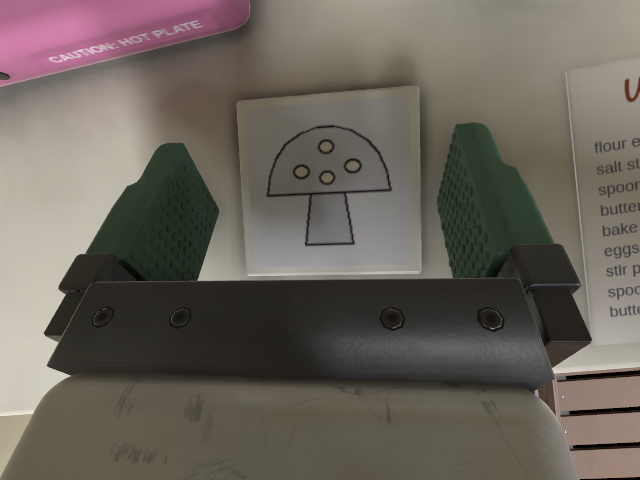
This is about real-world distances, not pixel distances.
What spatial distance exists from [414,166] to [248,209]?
0.279 feet

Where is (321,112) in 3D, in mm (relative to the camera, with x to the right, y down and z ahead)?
(1, -62, 159)

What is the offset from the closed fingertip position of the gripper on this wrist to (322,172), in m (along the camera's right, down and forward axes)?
(0.002, -0.007, 0.033)

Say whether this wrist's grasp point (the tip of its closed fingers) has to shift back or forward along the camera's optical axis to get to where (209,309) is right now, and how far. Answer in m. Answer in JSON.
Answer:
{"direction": "back", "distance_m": 0.060}

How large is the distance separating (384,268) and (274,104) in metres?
0.098

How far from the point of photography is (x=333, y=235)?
0.164 m

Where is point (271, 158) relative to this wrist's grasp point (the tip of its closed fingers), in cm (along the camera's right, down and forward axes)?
(-2.4, -1.5, 3.6)

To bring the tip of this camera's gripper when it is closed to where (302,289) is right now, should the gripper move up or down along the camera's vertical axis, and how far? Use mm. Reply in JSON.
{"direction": "down", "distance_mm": 36}

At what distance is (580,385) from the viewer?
0.632m

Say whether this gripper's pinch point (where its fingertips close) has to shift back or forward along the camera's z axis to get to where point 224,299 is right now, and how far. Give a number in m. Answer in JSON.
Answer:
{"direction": "back", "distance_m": 0.059}

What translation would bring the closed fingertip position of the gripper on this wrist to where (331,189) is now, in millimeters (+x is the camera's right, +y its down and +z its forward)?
(6, 1, 33)

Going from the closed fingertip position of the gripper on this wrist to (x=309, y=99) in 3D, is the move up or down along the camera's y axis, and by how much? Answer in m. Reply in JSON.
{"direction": "up", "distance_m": 0.042}

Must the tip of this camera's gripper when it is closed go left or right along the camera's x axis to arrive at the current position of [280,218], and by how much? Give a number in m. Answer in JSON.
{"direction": "left", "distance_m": 0.020}

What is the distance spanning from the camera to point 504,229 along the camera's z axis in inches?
3.17

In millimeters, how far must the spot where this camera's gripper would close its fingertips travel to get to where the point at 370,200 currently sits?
41

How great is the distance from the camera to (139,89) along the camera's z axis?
17.8 centimetres

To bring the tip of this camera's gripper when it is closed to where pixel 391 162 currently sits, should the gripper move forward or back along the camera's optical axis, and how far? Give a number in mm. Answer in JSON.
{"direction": "forward", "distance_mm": 28}

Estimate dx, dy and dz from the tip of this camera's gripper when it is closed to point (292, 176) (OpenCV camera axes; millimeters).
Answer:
(-13, -6, 35)

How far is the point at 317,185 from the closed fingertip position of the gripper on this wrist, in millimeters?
34

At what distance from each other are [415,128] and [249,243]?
0.099 metres
